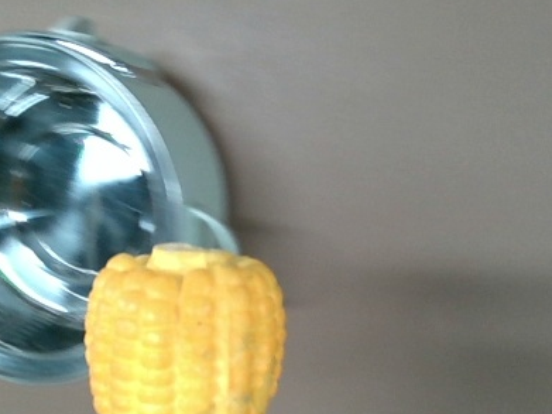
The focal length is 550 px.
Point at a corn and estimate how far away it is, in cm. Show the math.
Location: (187, 320)
Endpoints: (96, 412), (266, 412)
Span in pixels = 266 - 96 = 170 px
Real span ≈ 4.2 cm
Depth = focal length × real span / span in pixels = 550 × 4.2 / 170 = 13.6 cm
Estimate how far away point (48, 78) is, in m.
0.38
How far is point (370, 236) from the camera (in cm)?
44.6
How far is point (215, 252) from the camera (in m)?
0.14
